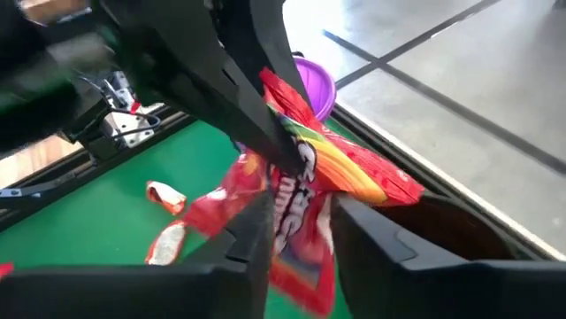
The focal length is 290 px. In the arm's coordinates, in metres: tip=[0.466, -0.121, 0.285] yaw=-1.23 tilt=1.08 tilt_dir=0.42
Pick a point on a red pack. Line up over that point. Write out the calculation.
Red pack: at (345, 168)
Spot straight below the gripper: (312, 220)
Gap right in the picture ≈ 0.014 m
Gap up in the picture ≈ 0.009 m
Picture right, in the arm's axes = (cos(yaw), sin(yaw)) = (cos(-1.23), sin(-1.23)) = (0.334, -0.942)
Picture up, in the arm's axes = (-sin(yaw), cos(yaw)) = (0.942, 0.334)
Move = gap right × picture right + gap up × picture up = 0.014 × (0.334, -0.942) + 0.009 × (0.942, 0.334) = (0.013, -0.010) m
Goal = tip + move = (0.466, -0.121) + (0.013, -0.010) = (0.479, -0.131) m
Distance to move = √(0.013² + (-0.010)²) = 0.016 m
Already lined up (within 0.02 m)? 0.016 < 0.02, so yes
